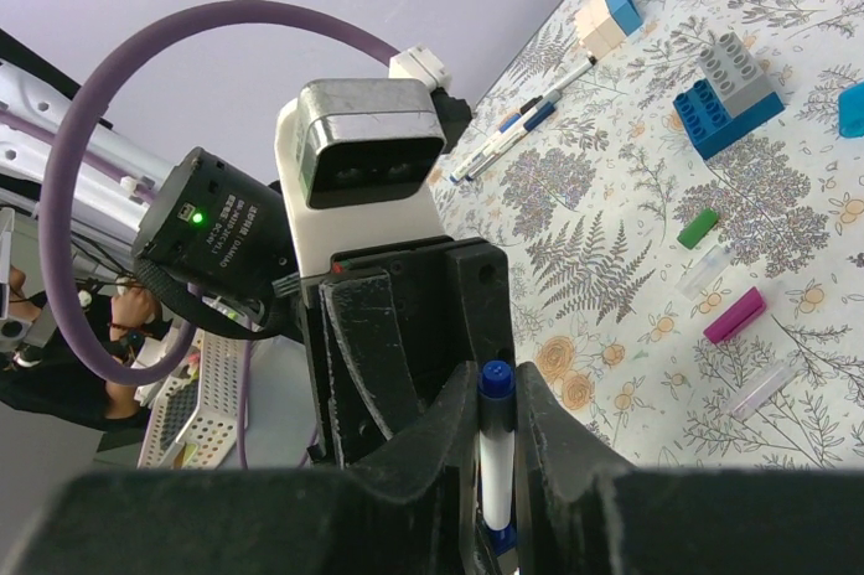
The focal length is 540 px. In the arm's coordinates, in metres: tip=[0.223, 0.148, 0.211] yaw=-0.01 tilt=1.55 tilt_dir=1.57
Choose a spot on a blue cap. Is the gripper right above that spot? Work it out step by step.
Blue cap: at (497, 372)
Spot straight below the gripper: (783, 525)
Error right in the image: about 0.012 m (measured parallel to the ground, though from here the point appears left of the landing spot)
Error up in the image: about -0.012 m (measured parallel to the ground, though from here the point appears above the landing spot)
Image right, in the arm's axes = (cos(yaw), sin(yaw)) = (cos(-0.01), sin(-0.01)) = (1.000, -0.010)
Image up, in the arm's axes = (-sin(yaw), cos(yaw)) = (0.010, 1.000)
Move = error right * image right + error up * image up = 0.012 * (1.000, -0.010) + (-0.012) * (0.010, 1.000) = (0.012, -0.012) m
Target = tip + move = (0.223, 0.148) + (0.012, -0.012) = (0.235, 0.136) m
Length of the move = sqrt(0.012^2 + (-0.012)^2) = 0.017 m
Lined up (within 0.02 m)? 0.017 < 0.02, so yes
